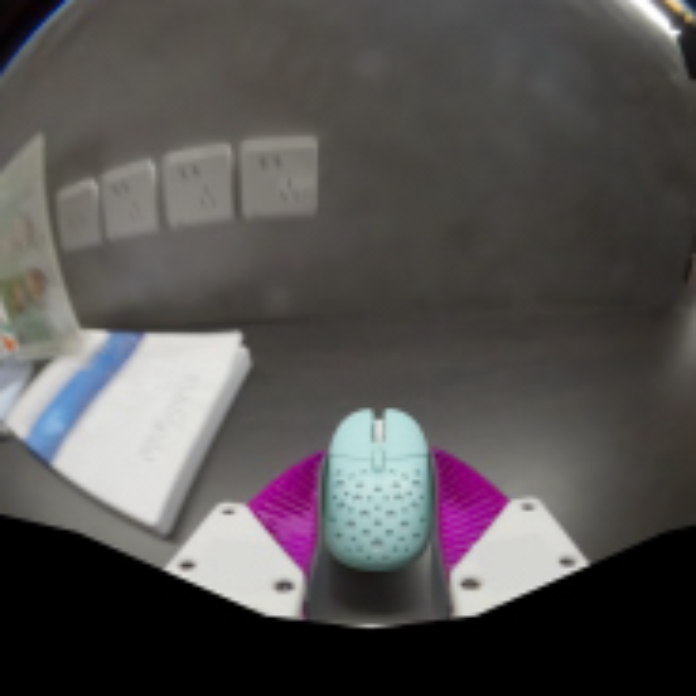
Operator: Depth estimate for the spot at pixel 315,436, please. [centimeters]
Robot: 28 cm.
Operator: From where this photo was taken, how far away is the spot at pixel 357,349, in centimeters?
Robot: I'd estimate 39 cm.
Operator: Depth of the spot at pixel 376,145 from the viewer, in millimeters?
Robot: Close to 334 mm.
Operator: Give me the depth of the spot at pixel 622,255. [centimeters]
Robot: 44 cm.
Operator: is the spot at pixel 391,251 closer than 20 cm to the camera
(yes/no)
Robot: no
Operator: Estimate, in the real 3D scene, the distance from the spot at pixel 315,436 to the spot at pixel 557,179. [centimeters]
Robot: I get 47 cm.
